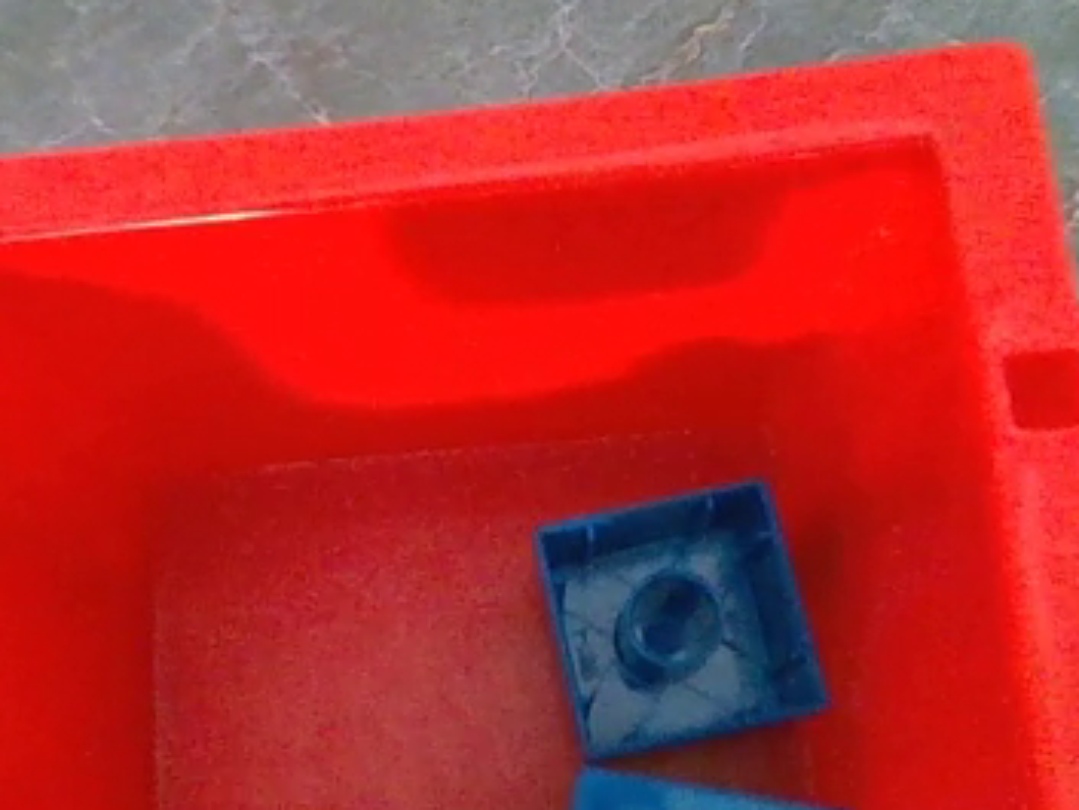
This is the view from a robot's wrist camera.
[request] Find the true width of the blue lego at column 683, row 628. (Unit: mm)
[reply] The blue lego at column 683, row 628 has a width of 31 millimetres.
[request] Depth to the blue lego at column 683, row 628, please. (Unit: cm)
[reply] The blue lego at column 683, row 628 has a depth from the camera of 16.0 centimetres.
